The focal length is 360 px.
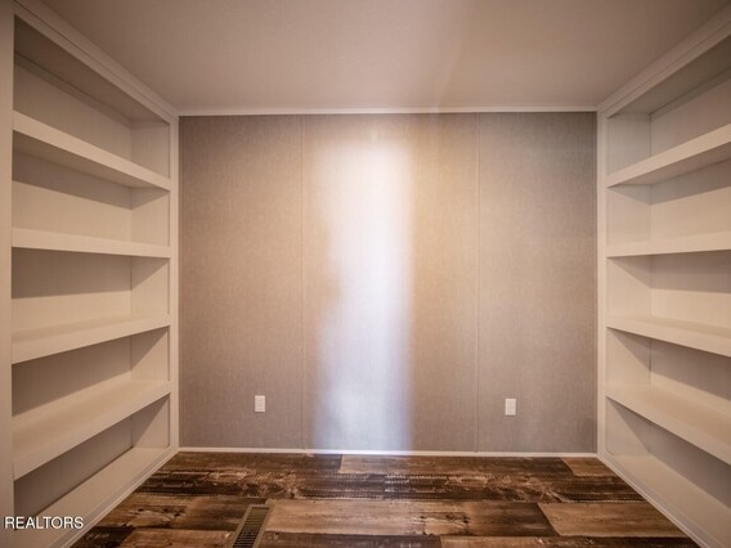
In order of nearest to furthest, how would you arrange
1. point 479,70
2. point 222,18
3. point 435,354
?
point 222,18
point 479,70
point 435,354

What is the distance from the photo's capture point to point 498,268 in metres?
2.47

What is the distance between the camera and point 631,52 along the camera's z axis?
5.99 feet

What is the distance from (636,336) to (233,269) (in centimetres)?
277

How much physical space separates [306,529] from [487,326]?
1589 millimetres

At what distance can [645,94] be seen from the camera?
2063 millimetres

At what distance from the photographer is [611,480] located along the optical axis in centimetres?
217

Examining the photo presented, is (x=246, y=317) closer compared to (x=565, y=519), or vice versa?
(x=565, y=519)

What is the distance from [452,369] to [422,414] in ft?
1.23

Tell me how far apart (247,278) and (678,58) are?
2783 millimetres

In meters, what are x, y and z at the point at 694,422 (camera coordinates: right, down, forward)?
(1.66, 0.75, 1.76)

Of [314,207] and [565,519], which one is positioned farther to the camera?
[314,207]

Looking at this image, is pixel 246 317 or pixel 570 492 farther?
pixel 246 317

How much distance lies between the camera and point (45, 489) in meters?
1.92

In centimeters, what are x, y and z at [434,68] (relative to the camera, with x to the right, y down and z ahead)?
(39, -114, 200)

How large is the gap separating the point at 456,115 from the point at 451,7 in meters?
0.98

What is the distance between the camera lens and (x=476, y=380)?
8.08 ft

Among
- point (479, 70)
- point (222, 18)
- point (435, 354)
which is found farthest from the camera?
point (435, 354)

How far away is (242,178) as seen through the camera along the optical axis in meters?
2.58

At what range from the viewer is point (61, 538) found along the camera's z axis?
5.65 feet

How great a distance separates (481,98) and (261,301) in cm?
201

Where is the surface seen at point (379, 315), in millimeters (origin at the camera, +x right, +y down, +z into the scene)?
(99, 291, 2516)

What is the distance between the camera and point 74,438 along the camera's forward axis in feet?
5.78
